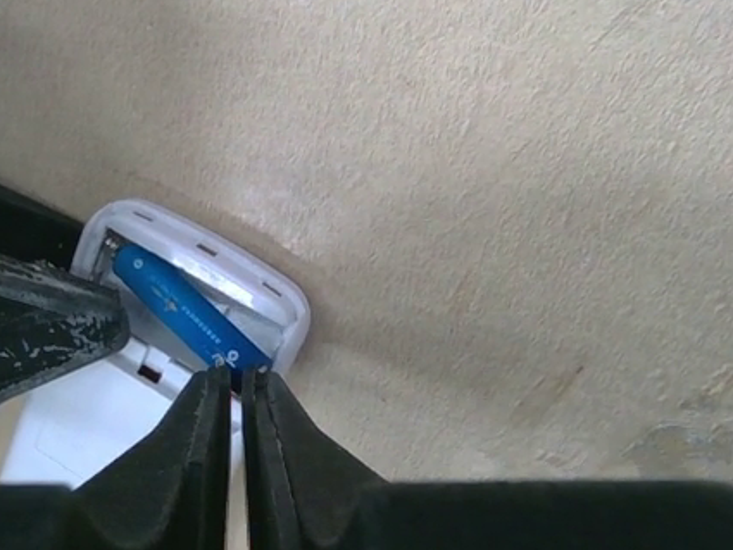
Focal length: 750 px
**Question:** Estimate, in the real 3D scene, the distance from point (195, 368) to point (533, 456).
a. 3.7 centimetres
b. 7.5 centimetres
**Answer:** b.

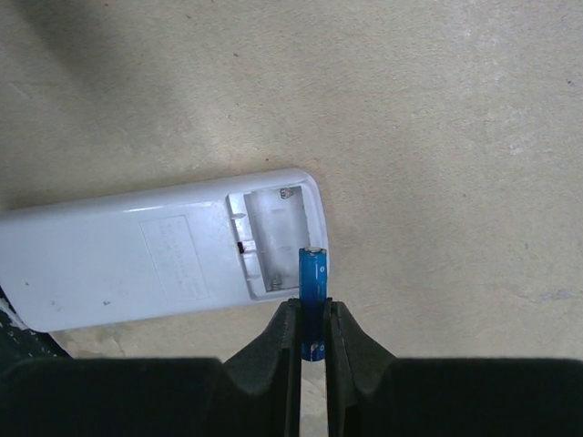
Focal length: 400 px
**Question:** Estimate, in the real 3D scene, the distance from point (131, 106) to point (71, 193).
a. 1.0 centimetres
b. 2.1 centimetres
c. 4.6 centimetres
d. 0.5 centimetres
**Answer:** c.

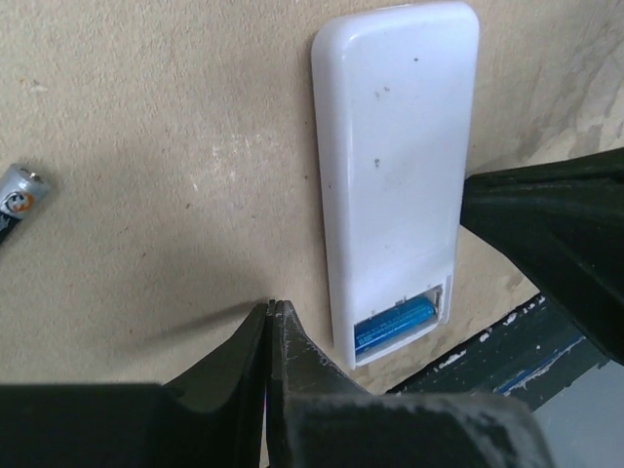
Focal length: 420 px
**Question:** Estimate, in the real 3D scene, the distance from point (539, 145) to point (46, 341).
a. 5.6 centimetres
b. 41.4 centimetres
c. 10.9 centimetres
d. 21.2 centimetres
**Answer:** d.

